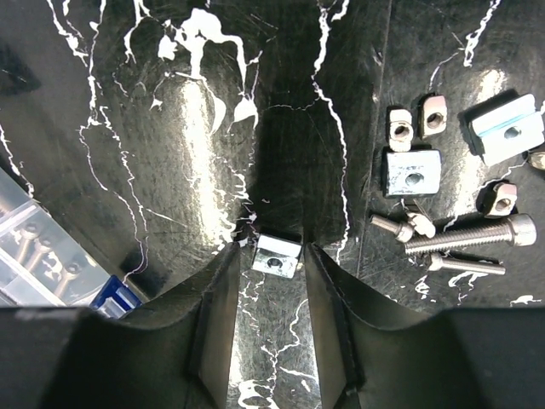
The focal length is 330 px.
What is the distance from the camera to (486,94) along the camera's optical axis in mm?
116

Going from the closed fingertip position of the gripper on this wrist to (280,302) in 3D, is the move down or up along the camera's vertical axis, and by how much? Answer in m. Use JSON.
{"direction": "down", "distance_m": 0.028}

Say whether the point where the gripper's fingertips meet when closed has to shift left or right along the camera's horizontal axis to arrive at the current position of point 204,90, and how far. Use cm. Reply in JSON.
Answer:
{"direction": "left", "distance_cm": 2.4}

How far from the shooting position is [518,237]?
129mm

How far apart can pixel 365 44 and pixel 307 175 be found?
5.1 cm

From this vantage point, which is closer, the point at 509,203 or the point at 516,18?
the point at 516,18

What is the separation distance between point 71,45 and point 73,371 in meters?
0.12

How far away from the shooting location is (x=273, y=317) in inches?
6.79

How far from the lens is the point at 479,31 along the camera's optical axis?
107 mm

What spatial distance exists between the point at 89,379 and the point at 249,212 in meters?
0.11

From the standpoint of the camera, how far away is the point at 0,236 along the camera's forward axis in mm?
128

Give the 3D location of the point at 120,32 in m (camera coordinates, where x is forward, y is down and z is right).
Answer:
(0.115, -0.061, -0.054)

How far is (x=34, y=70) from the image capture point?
0.404ft

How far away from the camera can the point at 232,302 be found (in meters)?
0.12

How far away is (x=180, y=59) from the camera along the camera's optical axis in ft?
0.39

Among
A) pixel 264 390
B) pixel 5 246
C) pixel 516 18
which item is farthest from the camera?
pixel 264 390

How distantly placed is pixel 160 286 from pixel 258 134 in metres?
0.10

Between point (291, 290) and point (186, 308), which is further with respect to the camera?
point (291, 290)

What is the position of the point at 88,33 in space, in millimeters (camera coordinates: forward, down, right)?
(116, -61, -66)

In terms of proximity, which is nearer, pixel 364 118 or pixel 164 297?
pixel 164 297

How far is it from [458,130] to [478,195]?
3.0 centimetres

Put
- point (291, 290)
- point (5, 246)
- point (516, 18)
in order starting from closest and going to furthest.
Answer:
point (516, 18)
point (5, 246)
point (291, 290)

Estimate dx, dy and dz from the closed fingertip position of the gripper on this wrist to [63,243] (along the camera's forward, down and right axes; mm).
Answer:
(6, -3, -98)

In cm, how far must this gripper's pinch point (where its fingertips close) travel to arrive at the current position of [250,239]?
1.1

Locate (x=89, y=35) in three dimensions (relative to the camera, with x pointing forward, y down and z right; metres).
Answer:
(0.116, -0.061, -0.065)

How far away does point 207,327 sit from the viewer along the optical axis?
0.08 meters

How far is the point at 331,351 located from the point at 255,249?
0.249 feet
